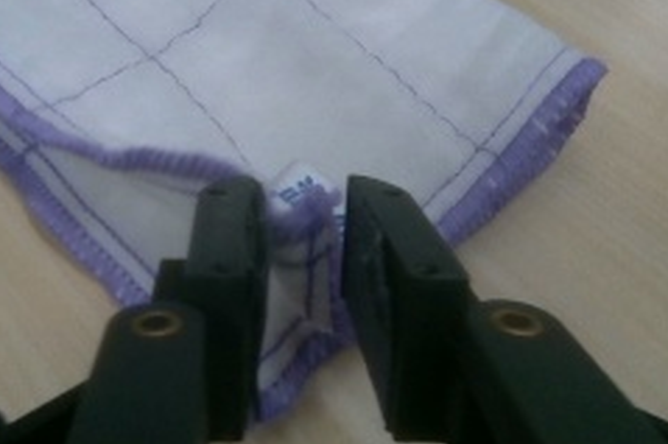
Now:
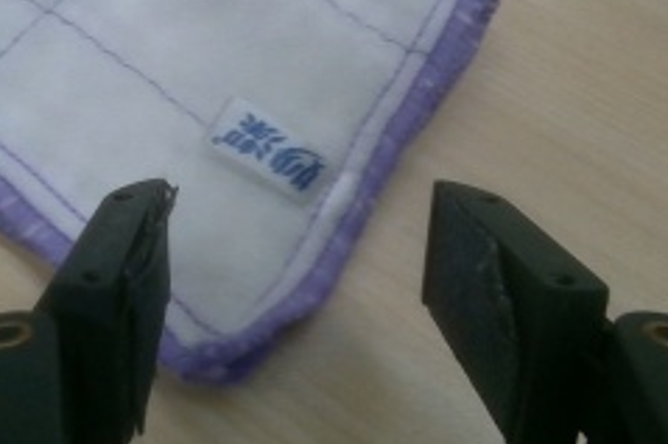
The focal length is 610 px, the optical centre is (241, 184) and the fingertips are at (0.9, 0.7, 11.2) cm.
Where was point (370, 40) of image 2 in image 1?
[442, 132]
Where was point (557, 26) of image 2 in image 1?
[646, 149]
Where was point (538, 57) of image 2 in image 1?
[618, 177]
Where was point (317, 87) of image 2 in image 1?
[379, 167]
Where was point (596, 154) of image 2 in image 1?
[665, 288]
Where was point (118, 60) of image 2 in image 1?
[205, 111]
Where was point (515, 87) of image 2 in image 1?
[590, 203]
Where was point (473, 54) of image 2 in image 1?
[549, 162]
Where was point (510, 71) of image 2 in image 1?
[587, 185]
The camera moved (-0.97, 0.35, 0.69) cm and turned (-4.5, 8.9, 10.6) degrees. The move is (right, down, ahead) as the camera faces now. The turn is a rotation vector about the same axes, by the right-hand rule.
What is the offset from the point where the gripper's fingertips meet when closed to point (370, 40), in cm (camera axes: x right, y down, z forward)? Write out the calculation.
In image 1: (442, 132)
Lens distortion: small
Corrected for the turn = (442, 132) rotated by (4.5, -8.9, -10.6) degrees = (327, 60)
Shift in x = 327 - 370 = -43 px
Pixels from centre = 327 - 241 = 86 px
Depth = (focal length · move right - pixels from centre · move ahead) / shift = (610 · (-0.97) - 86 · 0.69) / (-43) = (-591.7 - 59.34) / (-43) = -651.04 / (-43) = 15.1 cm
Right of the camera = (x - centre x) · depth / focal length = (370 - 241) · 15.1 / 610 = 3.2 cm
Down from the camera = (y - centre y) · depth / focal length = (40 - 184) · 15.1 / 610 = -3.6 cm
From the fingertips = (right, down, depth) - fingertips = (3.2, -3.6, 15.1) - (0.9, 0.7, 11.2) = (2.3, -4.3, 3.9) cm
Between the fingers? no
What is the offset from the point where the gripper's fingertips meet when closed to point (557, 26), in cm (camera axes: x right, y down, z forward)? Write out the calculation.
In image 1: (646, 149)
Lens distortion: small
Corrected for the turn = (646, 149) rotated by (4.5, -8.9, -10.6) degrees = (509, 45)
Shift in x = 509 - 557 = -48 px
Pixels from centre = 509 - 241 = 268 px
Depth = (focal length · move right - pixels from centre · move ahead) / shift = (610 · (-0.97) - 268 · 0.69) / (-48) = (-591.7 - 184.92) / (-48) = -776.62 / (-48) = 16.2 cm
Right of the camera = (x - centre x) · depth / focal length = (557 - 241) · 16.2 / 610 = 8.4 cm
Down from the camera = (y - centre y) · depth / focal length = (26 - 184) · 16.2 / 610 = -4.2 cm
From the fingertips = (right, down, depth) - fingertips = (8.4, -4.2, 16.2) - (0.9, 0.7, 11.2) = (7.5, -4.9, 5.0) cm
Between the fingers? no
